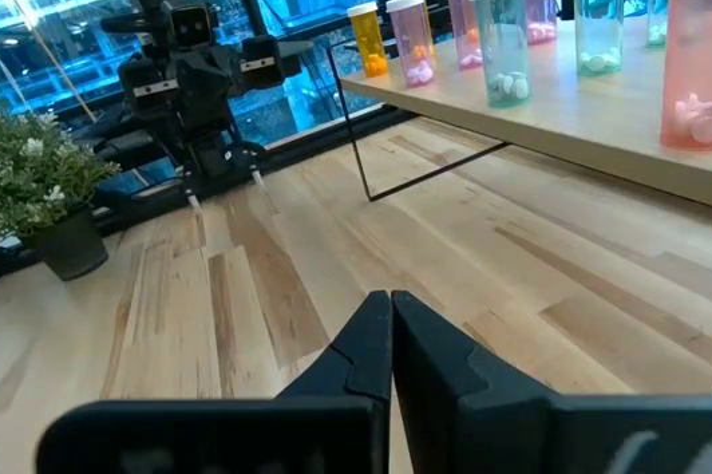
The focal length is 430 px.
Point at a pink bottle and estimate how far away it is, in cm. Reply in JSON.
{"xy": [406, 12], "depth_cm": 30.6}
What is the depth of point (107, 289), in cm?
50.8
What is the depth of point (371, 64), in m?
0.409
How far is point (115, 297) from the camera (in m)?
0.486
